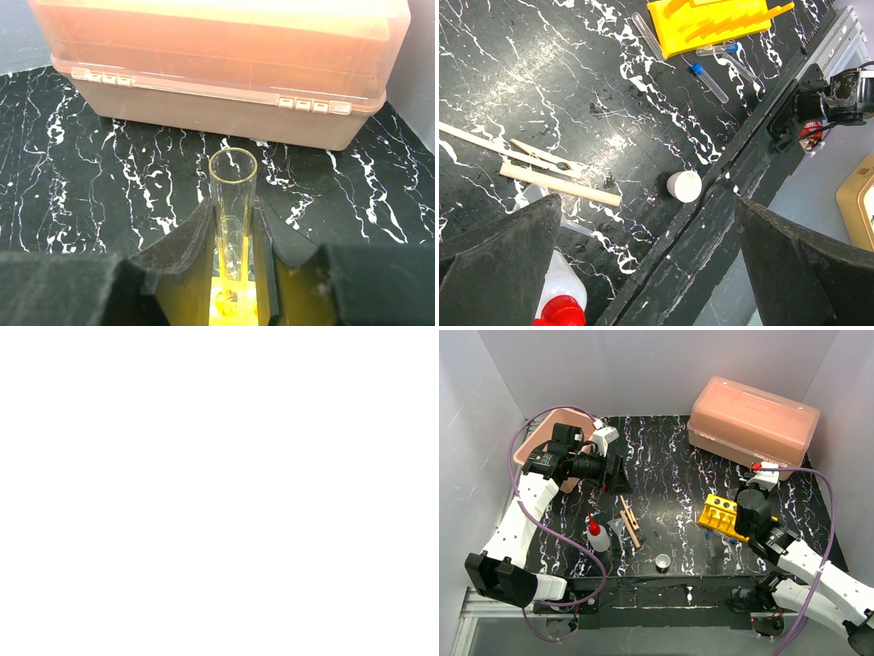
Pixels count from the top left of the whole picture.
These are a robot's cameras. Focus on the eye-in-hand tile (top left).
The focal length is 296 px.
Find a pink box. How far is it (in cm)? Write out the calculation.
Position in the image: (221, 102)
Opposite edges: (62, 75), (389, 75)
Size in the image = 389 - 62 = 327 px
Actual size ≈ 40.1 cm
Distance = focal length · actual size / size in the image = 296 · 40.1 / 327 = 36.3 cm
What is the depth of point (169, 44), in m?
0.327
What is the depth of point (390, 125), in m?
0.471
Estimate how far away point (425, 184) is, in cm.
41.1
